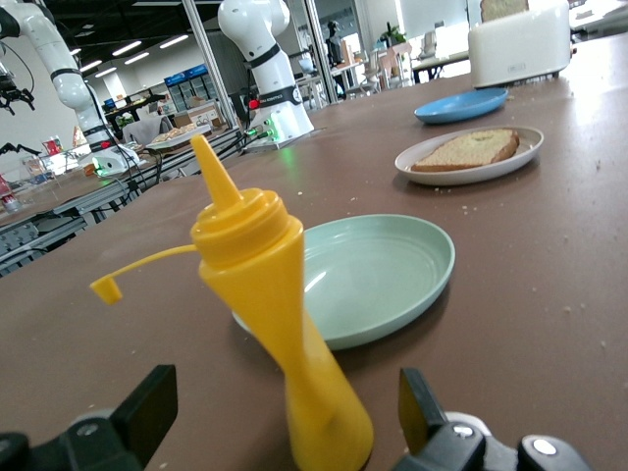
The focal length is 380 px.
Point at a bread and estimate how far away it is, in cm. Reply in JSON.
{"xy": [481, 147], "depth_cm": 52.9}
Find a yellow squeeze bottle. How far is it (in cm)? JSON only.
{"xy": [247, 239], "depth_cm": 13.3}
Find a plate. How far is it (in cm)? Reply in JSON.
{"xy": [378, 269], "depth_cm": 35.1}
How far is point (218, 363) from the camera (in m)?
0.30
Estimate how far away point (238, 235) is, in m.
0.13
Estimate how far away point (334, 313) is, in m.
0.31
